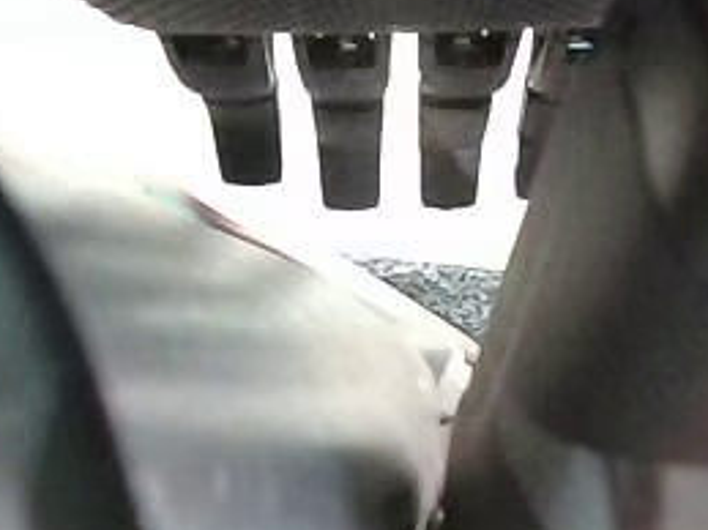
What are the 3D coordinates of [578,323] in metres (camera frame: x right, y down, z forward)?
(0.020, 0.005, 0.072)

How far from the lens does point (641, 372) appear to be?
0.067m

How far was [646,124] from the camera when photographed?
0.062 m

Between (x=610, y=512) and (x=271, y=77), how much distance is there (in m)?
0.097

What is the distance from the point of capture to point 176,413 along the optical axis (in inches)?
3.45

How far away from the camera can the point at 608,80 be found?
0.220ft

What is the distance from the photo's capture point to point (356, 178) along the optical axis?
0.174 metres

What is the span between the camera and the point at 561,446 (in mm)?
76

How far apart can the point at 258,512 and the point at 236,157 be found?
0.273 feet

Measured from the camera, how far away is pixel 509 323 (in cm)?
8.5

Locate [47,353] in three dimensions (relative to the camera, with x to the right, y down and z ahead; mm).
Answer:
(-26, 8, 75)

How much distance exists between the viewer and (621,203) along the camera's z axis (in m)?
0.064

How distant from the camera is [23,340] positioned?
0.073 m

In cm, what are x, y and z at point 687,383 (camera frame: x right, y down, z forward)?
(2.7, 1.0, 6.4)
